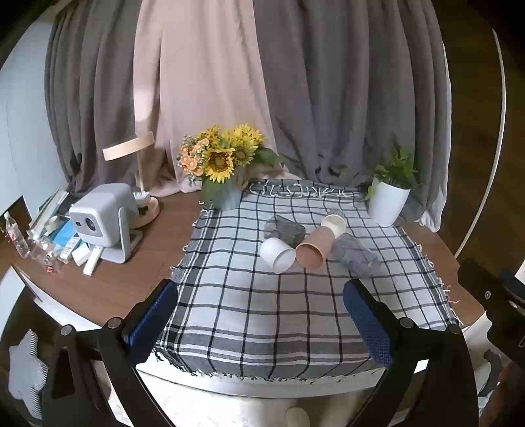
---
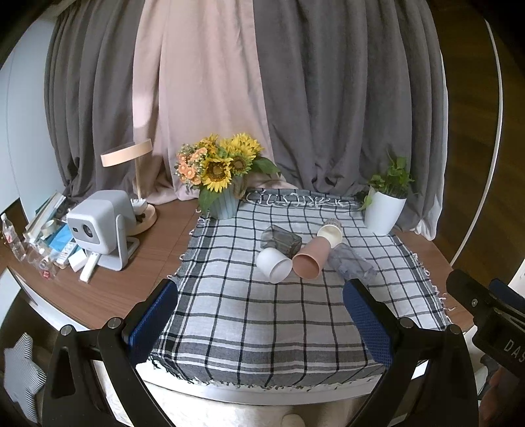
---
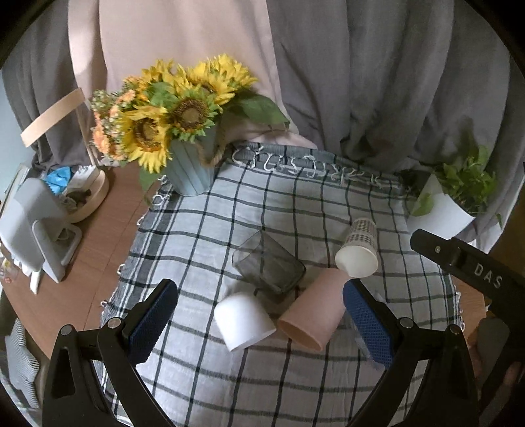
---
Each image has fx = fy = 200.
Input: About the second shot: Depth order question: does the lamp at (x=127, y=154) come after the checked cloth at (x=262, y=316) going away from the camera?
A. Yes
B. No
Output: A
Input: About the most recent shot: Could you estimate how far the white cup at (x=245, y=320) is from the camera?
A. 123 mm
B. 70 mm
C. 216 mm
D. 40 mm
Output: C
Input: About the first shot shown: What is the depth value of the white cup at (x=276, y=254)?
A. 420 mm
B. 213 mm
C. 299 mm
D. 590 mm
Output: A
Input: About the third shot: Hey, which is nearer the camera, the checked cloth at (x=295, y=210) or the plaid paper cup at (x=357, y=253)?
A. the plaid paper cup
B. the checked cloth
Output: A
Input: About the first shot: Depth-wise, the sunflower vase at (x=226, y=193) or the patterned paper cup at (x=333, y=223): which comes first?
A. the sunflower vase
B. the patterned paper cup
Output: B
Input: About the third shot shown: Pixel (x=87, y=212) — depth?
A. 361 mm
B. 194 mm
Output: A
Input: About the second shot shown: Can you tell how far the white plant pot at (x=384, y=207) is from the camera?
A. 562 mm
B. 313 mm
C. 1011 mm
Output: A
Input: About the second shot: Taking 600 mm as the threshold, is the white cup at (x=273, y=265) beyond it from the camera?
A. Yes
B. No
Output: B
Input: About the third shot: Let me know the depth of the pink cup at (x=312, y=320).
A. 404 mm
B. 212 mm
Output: B
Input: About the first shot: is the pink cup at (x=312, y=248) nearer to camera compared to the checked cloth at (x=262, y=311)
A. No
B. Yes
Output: A
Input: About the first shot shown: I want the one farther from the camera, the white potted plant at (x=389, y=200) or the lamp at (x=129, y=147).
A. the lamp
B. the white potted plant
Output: B
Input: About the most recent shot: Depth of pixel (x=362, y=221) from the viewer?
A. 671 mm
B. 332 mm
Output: B
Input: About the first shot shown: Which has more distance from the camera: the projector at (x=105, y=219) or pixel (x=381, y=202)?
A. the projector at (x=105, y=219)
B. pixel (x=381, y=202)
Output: B
